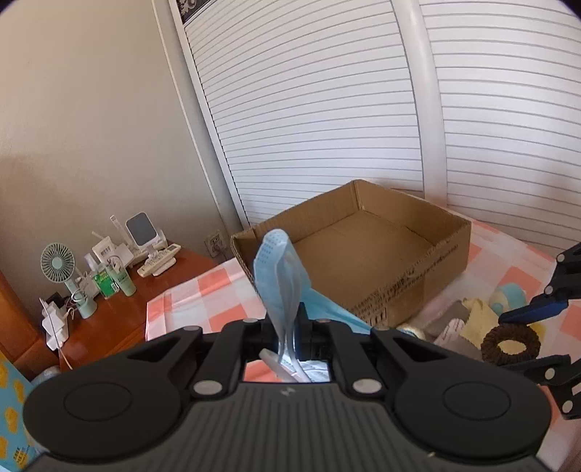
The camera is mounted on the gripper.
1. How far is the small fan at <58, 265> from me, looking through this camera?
Roughly 19.6 inches
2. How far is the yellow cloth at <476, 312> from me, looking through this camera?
Roughly 8.3 inches
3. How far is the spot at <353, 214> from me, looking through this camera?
Roughly 19.5 inches
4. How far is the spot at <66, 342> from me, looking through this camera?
Roughly 18.7 inches
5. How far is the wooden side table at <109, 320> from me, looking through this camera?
Roughly 20.5 inches
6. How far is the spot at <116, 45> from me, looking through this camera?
Roughly 23.2 inches
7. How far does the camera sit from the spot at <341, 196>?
Roughly 18.7 inches
